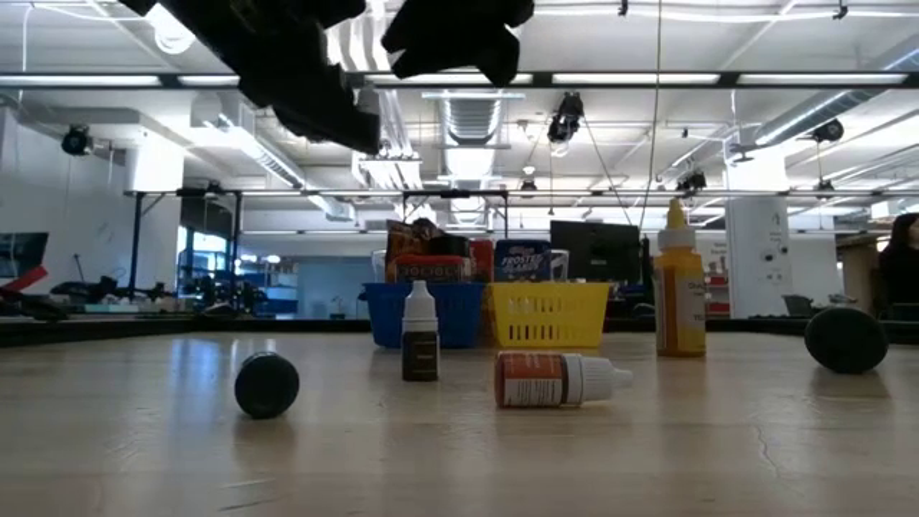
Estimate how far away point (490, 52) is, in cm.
34.1
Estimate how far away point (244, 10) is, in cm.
25.7
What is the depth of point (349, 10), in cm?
35.1
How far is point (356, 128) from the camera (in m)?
0.307
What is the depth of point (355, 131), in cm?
30.7
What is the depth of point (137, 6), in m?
0.341
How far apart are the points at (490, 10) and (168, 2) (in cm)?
22.0
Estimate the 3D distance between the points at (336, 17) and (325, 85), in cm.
8.5
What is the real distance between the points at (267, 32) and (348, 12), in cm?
9.3
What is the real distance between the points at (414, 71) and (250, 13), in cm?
10.9
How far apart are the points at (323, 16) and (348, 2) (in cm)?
2.1
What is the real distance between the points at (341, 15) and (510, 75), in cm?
14.0
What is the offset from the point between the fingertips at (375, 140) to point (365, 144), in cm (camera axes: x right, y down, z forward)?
-0.9, 0.1, 1.0
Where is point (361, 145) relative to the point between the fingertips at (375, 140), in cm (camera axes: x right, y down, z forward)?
-1.2, 0.2, 1.0
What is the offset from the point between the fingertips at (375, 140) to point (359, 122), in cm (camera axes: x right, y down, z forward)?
-0.7, -0.7, -1.6
